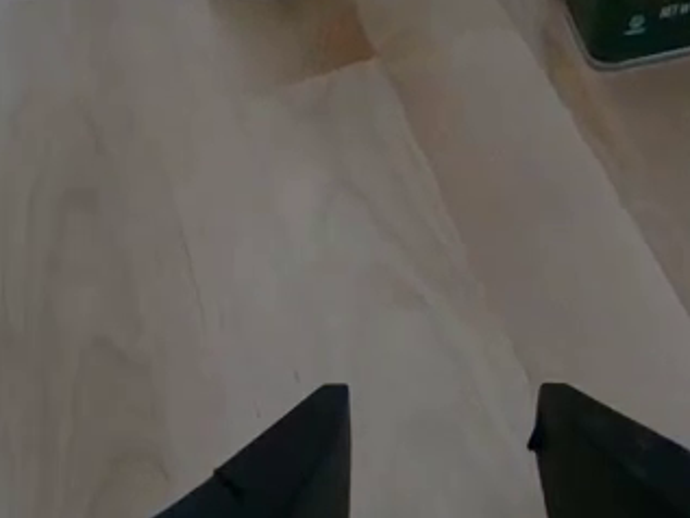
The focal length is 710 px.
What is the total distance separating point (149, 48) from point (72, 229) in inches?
2.65

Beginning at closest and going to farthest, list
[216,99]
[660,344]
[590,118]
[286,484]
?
1. [286,484]
2. [660,344]
3. [590,118]
4. [216,99]

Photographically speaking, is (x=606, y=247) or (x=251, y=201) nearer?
(x=606, y=247)

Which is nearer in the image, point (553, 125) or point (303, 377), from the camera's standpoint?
point (303, 377)

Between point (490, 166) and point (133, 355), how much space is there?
108 mm

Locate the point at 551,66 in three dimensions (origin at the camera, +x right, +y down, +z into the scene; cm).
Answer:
(6.1, -5.7, 20.8)

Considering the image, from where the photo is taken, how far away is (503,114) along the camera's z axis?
203mm

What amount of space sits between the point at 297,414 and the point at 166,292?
10.9 centimetres

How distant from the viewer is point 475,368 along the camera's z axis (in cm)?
16.9

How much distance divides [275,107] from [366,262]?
0.06 m

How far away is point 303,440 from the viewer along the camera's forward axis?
3.20 inches

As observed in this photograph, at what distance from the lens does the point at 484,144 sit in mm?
199

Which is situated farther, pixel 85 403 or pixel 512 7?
pixel 512 7

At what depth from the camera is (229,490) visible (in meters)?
0.07

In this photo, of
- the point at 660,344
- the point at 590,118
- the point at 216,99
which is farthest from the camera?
the point at 216,99

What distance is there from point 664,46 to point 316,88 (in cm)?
10.2

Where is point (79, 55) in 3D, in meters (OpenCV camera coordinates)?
(-0.086, -0.066, 0.235)

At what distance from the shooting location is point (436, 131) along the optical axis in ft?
0.67

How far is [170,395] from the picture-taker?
6.94 inches

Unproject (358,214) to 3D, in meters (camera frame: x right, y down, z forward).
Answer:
(0.004, -0.012, 0.193)

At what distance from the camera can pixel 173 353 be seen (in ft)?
0.60

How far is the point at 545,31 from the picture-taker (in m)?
0.21

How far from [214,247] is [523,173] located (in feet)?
0.28
